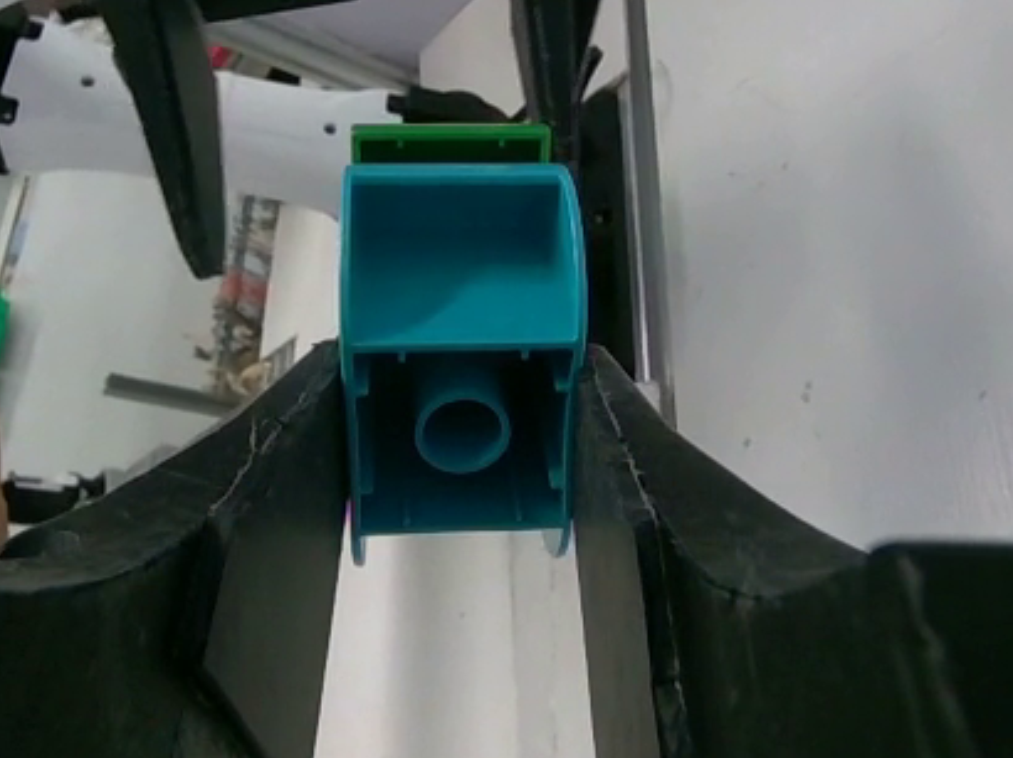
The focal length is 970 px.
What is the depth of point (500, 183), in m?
0.142
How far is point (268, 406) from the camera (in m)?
0.112
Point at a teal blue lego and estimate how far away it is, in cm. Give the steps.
Pixel: (465, 287)
Endpoints: (464, 166), (464, 529)
Size in pixels = 529 - 166 = 363 px
Physical size ~ 5.3 cm
Distance = focal length * physical size / size in pixels = 970 * 5.3 / 363 = 14.2 cm
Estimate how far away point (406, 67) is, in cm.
92.9
